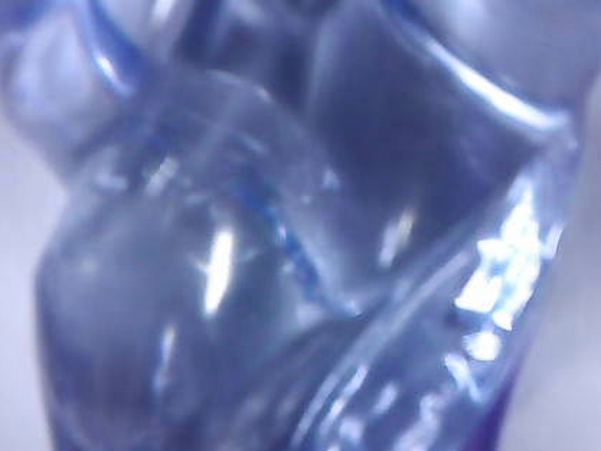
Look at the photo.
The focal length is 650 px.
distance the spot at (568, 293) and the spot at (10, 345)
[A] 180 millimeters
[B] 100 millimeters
[B]
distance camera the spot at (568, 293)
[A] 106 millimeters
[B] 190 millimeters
[A]
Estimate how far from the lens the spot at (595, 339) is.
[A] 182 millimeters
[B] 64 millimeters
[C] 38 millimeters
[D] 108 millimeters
[D]
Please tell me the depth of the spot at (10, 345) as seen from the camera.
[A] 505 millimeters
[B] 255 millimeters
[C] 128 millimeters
[C]
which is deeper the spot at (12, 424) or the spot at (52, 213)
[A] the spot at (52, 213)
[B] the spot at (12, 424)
[B]
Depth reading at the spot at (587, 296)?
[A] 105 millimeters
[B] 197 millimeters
[A]
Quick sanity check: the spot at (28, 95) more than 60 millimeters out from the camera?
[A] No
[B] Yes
[B]
